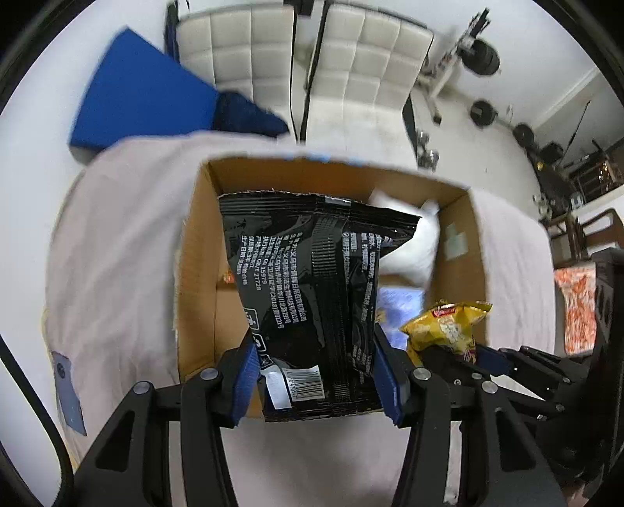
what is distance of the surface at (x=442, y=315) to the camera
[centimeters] 15.5 cm
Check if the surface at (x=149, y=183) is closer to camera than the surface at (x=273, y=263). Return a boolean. false
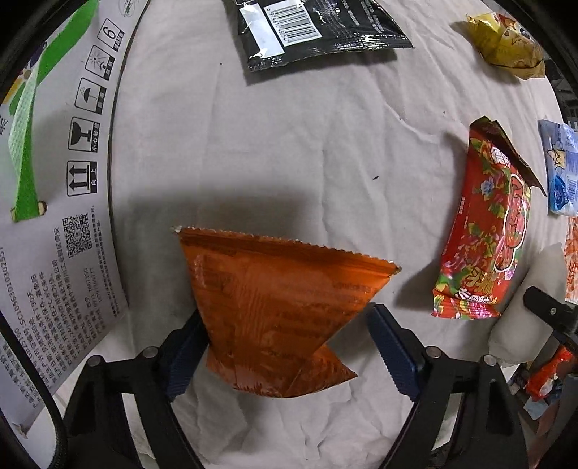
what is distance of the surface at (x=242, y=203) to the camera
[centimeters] 16.5 cm
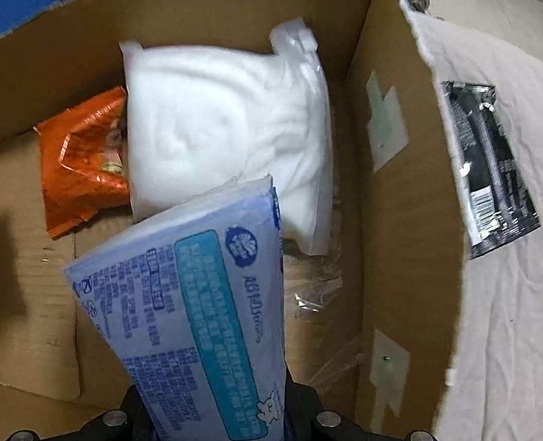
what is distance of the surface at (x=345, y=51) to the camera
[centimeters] 17.1 cm
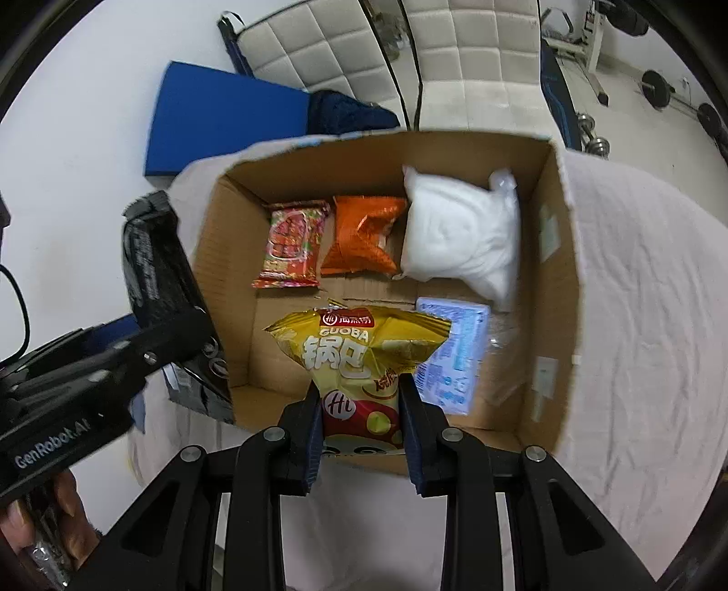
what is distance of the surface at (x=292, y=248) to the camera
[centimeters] 30.4 cm
